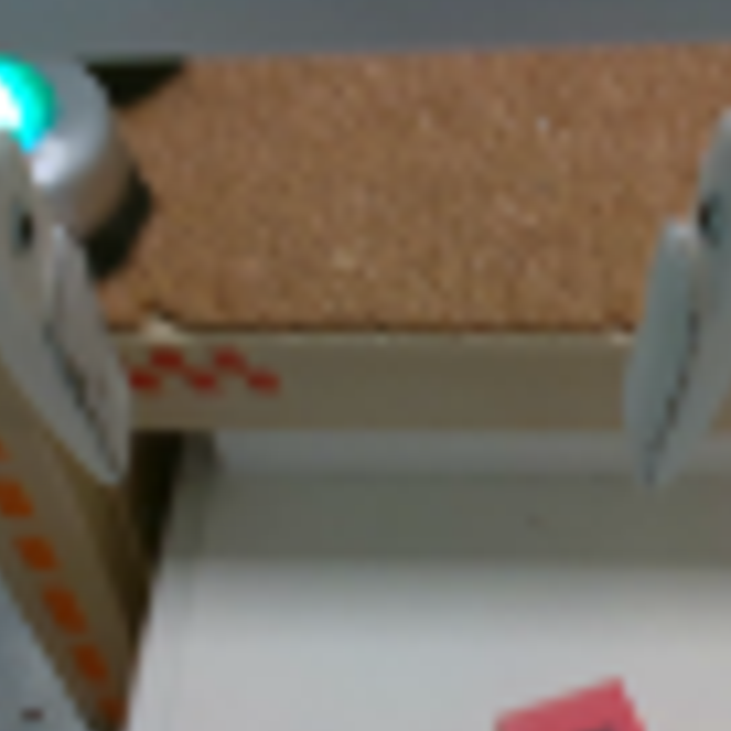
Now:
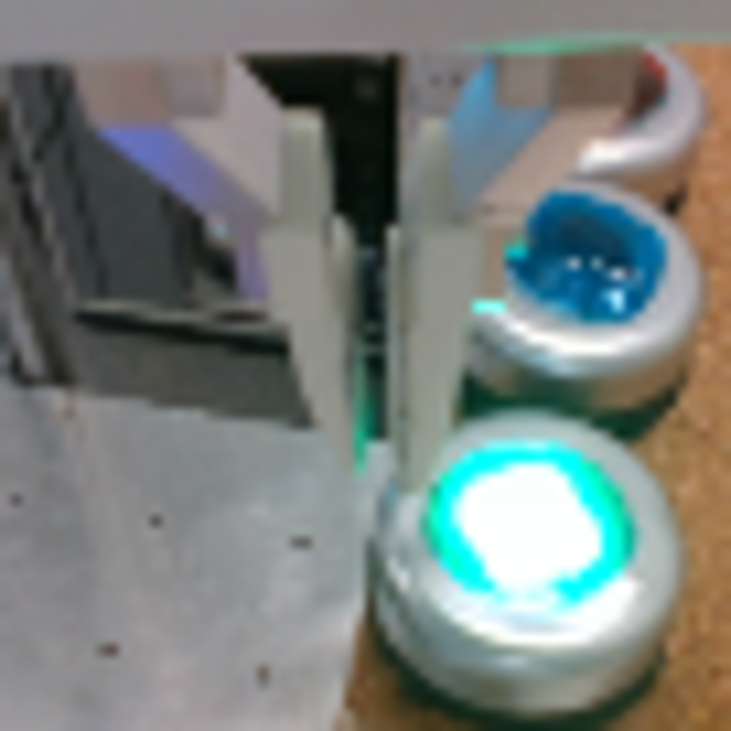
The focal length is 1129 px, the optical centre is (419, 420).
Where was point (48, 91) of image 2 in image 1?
out of view
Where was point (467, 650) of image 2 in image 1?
out of view
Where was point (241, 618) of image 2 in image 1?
hidden
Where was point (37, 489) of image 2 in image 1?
out of view
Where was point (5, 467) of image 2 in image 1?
out of view
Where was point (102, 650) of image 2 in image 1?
out of view
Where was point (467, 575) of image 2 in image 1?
out of view
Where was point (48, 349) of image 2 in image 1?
out of view
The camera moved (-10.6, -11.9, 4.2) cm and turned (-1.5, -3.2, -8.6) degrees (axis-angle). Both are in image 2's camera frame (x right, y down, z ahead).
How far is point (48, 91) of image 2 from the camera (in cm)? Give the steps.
In image 1: out of view, so can't triangulate
Depth ≈ 160.2 cm
